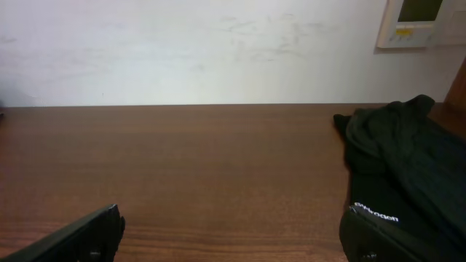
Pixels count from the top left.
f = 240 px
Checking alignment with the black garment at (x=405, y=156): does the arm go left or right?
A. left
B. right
B
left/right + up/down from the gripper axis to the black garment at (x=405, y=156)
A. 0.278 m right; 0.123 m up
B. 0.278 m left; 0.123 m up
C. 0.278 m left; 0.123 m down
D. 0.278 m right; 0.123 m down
D
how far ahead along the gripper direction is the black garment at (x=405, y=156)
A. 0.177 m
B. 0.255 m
B
